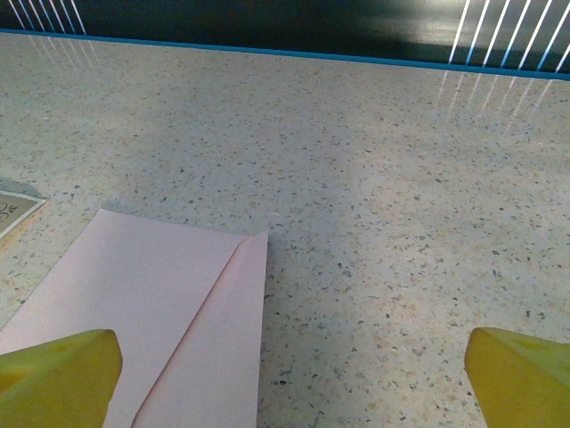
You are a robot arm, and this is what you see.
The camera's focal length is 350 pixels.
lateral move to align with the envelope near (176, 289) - Left: 0.06 m.
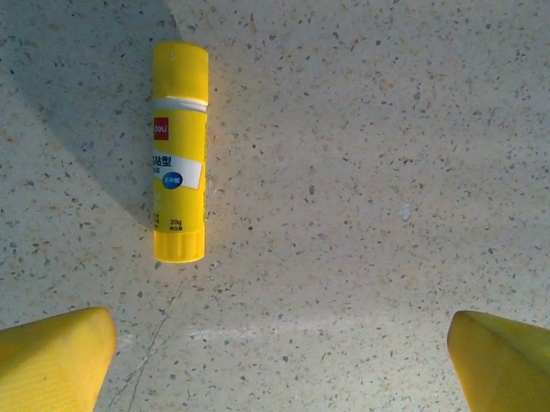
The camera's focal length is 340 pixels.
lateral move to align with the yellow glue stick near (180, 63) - Left: 0.04 m.
